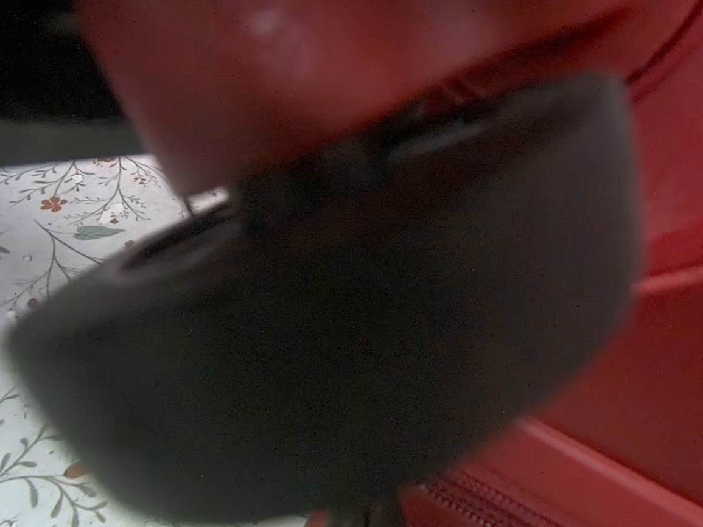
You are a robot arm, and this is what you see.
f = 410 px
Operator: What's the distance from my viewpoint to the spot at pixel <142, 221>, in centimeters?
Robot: 33.4 centimeters
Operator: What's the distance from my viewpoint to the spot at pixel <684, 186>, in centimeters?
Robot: 6.0 centimeters
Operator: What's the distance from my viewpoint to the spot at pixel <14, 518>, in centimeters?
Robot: 18.0 centimeters
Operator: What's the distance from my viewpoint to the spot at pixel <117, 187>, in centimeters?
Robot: 35.9 centimeters
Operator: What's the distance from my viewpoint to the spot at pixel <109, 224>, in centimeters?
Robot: 32.5 centimeters
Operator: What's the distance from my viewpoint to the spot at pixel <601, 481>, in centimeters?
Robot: 9.7 centimeters
